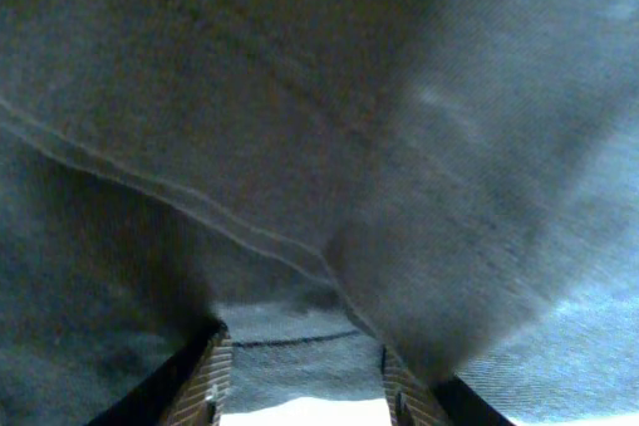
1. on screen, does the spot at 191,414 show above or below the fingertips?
In the frame, the spot at 191,414 is below the fingertips.
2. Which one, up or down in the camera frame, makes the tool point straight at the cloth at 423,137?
Go up.
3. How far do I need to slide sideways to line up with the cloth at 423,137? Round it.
It comes to 0.02 m right.
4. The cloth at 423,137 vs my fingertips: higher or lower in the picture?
In the picture, the cloth at 423,137 appears higher than the fingertips.
